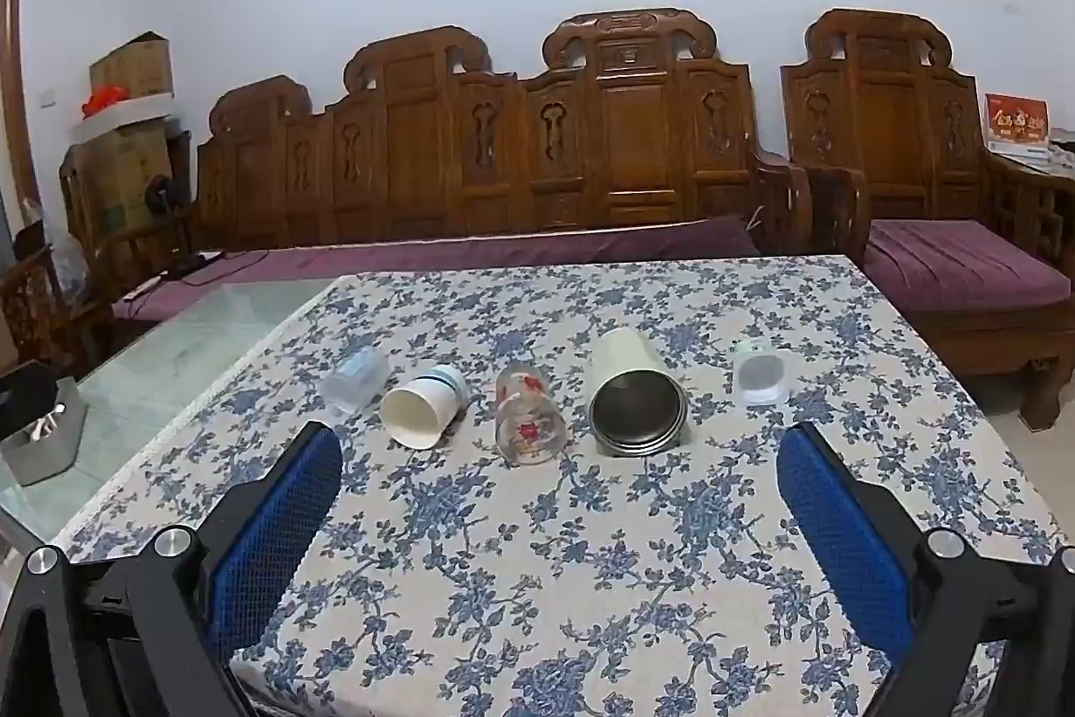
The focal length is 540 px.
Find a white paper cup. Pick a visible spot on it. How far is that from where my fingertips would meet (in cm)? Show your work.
Where the fingertips would meet: pixel (563, 428), depth ≈ 12.9 cm
White paper cup: pixel (414, 410), depth ≈ 51.3 cm
Forward = object depth - fingertip depth = 51.3 - 12.9 = 38.4 cm
Right of the fingertips ≈ -14.5 cm
Down from the fingertips ≈ 9.3 cm
Straight-line distance = sqrt(forward^2 + right^2 + down^2) = sqrt(38.4^2 + (-14.5)^2 + 9.3^2) = 42.1 cm
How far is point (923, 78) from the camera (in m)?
1.318
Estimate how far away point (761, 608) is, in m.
0.305
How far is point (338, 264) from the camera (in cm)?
154.1
